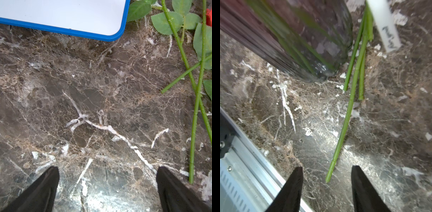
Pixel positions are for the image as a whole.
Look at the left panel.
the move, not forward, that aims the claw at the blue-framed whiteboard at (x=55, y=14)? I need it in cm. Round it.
Left 7 cm and up 12 cm

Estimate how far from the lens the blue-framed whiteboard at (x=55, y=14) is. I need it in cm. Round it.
16 cm

